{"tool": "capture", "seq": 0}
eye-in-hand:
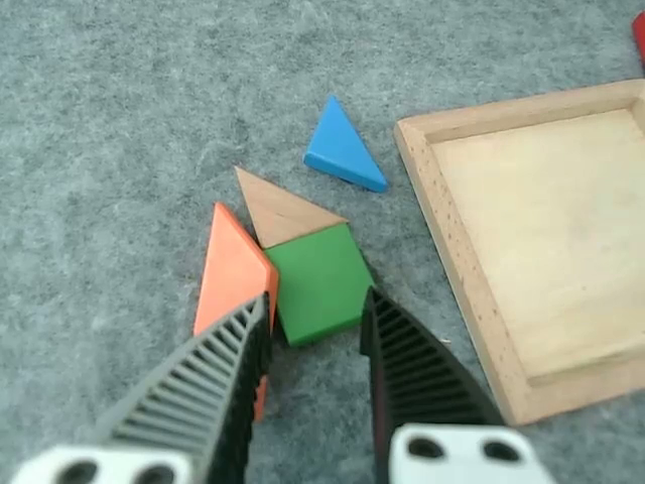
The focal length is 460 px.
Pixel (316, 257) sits 0.157 m from the camera.
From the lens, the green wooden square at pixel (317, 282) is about 0.154 m away.
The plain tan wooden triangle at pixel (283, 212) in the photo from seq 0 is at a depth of 0.159 m.
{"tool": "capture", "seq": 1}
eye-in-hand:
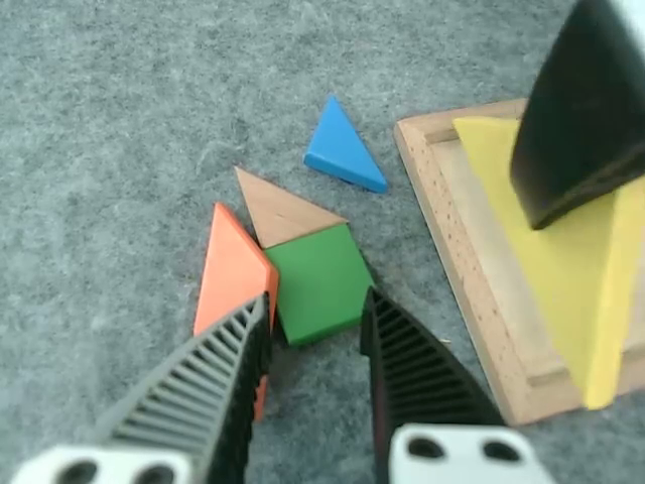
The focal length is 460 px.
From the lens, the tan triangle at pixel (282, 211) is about 0.159 m away.
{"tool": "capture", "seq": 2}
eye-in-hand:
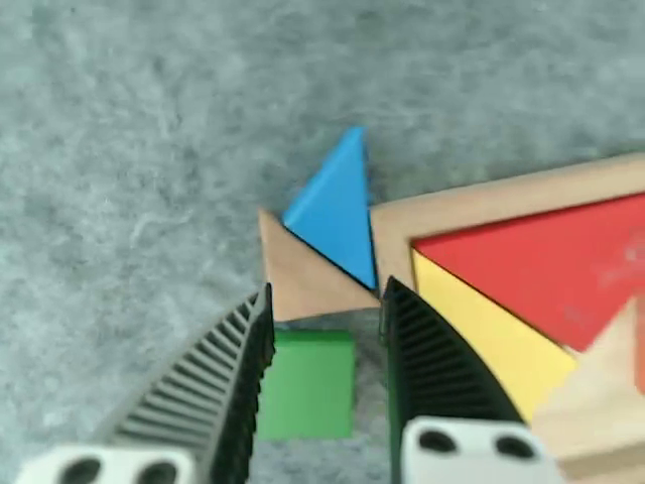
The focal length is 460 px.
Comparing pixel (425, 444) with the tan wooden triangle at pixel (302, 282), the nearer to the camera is pixel (425, 444).
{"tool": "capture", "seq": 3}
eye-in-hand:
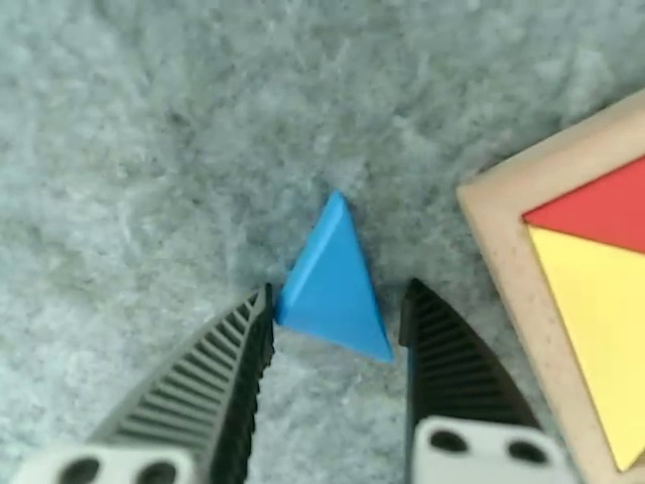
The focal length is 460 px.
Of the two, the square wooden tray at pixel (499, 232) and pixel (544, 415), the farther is pixel (544, 415).
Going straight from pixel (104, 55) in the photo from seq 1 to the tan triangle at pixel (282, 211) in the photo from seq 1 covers 0.102 m.
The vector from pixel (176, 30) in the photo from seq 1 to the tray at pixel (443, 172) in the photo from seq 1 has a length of 0.125 m.
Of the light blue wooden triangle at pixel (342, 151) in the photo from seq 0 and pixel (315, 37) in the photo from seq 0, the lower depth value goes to the light blue wooden triangle at pixel (342, 151) in the photo from seq 0.
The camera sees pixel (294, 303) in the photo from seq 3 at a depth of 0.107 m.
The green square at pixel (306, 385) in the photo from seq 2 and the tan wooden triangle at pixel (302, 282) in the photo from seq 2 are 0.033 m apart.
